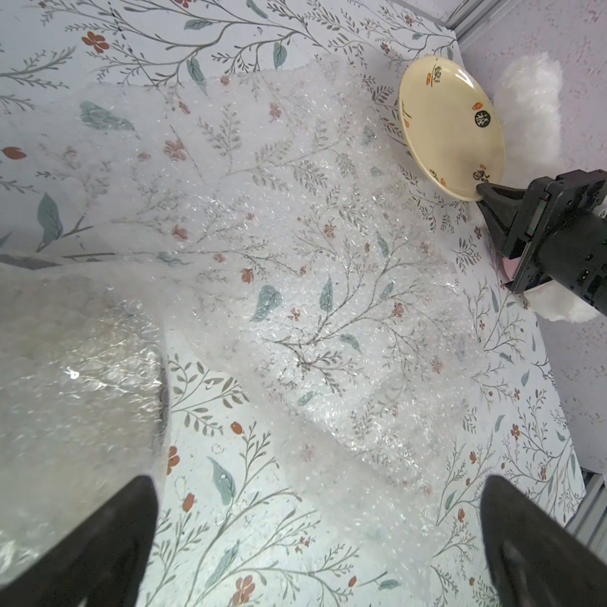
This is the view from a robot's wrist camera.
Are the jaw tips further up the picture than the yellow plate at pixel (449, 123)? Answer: no
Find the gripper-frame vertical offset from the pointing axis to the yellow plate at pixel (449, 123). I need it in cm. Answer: 8.3 cm up
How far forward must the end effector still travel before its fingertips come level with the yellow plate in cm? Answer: about 37.5 cm
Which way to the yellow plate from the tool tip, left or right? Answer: right
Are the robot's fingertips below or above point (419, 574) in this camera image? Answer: above
